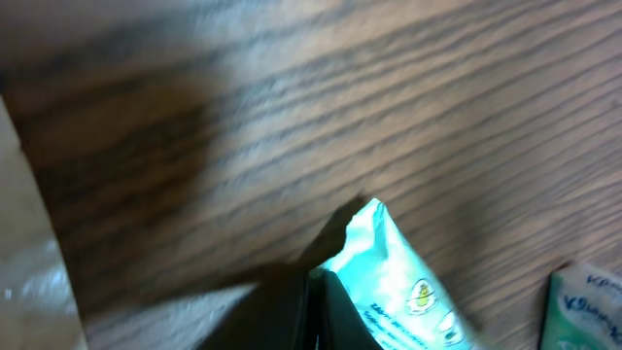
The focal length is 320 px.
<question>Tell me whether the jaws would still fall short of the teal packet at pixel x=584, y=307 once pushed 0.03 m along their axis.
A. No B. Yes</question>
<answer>B</answer>
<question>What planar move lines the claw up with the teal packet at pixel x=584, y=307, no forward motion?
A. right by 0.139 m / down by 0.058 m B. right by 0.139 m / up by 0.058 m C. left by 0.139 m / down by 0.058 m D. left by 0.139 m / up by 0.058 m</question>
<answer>A</answer>
